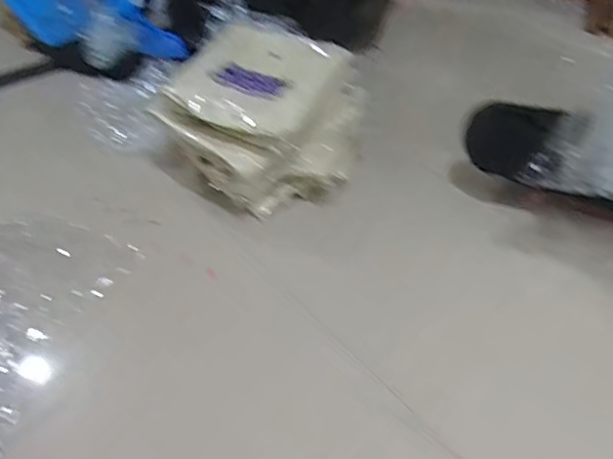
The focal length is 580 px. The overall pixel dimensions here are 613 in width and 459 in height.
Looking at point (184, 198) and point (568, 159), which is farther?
point (184, 198)

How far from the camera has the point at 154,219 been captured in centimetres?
101.6

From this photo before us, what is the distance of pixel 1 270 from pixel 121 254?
17.6cm

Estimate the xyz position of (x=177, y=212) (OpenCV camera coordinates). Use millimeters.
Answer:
(-229, -30, 1031)

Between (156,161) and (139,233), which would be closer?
(139,233)

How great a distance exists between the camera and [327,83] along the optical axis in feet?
3.346

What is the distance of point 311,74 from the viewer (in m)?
1.030

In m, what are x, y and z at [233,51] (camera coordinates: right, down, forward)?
(-0.131, -0.318, 1.036)

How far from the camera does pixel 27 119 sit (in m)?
1.518

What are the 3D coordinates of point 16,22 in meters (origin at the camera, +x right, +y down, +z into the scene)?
(-0.669, -0.479, 1.336)

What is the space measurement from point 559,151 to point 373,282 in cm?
35.4

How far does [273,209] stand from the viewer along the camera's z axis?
103.0 cm

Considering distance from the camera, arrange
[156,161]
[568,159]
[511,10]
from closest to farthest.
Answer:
[568,159]
[156,161]
[511,10]

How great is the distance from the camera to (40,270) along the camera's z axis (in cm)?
89.9

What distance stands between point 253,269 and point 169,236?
160 millimetres

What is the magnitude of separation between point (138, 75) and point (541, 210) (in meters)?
0.826

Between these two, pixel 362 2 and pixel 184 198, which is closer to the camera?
pixel 184 198

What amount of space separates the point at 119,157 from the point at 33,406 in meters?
0.524

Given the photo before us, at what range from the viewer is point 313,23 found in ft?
4.141

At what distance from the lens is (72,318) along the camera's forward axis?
2.792 feet

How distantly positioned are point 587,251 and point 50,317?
0.851 metres

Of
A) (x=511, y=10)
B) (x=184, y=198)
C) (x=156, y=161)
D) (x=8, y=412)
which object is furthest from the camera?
(x=511, y=10)

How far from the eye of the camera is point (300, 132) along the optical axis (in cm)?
95.8
